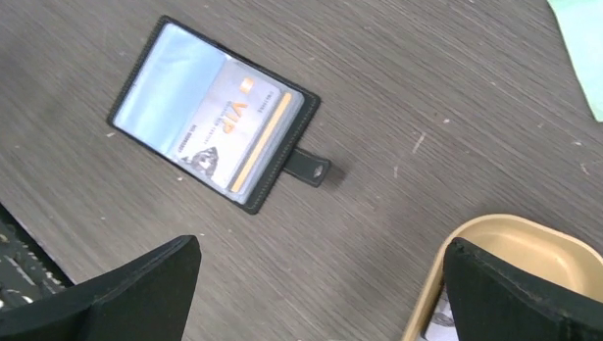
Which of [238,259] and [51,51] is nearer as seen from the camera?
[238,259]

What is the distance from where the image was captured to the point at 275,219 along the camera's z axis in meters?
0.322

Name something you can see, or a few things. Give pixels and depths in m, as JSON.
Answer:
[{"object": "tan tray", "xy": [524, 225], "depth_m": 0.263}]

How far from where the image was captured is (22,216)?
385 millimetres

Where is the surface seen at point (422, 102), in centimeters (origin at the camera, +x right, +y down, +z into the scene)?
(8.8, -4.9, 30.5)

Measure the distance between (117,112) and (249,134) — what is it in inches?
4.80

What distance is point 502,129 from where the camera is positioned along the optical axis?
28.7 centimetres

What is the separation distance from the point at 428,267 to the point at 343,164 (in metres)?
0.096

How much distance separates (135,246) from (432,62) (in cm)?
27.4

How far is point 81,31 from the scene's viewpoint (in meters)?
0.397

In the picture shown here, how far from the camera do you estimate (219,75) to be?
13.38 inches

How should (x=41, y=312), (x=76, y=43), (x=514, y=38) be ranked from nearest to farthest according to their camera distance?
(x=41, y=312) < (x=514, y=38) < (x=76, y=43)

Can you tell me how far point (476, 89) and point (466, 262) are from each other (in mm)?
208

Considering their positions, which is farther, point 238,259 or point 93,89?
point 93,89

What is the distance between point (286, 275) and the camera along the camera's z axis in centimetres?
31.3

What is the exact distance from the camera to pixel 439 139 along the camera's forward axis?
29.8 cm

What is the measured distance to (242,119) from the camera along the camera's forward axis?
1.075 feet

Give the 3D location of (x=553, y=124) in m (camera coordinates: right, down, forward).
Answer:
(0.171, -0.031, 0.279)
